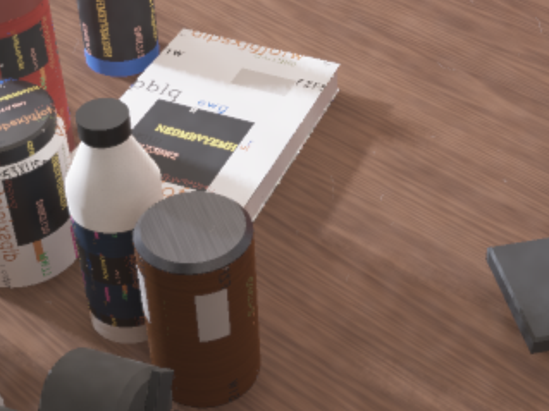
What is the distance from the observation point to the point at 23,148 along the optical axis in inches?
26.71

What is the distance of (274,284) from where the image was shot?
0.746m

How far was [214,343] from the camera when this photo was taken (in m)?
0.629

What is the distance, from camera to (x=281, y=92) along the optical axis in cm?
86.3

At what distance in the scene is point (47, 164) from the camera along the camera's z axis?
695 mm
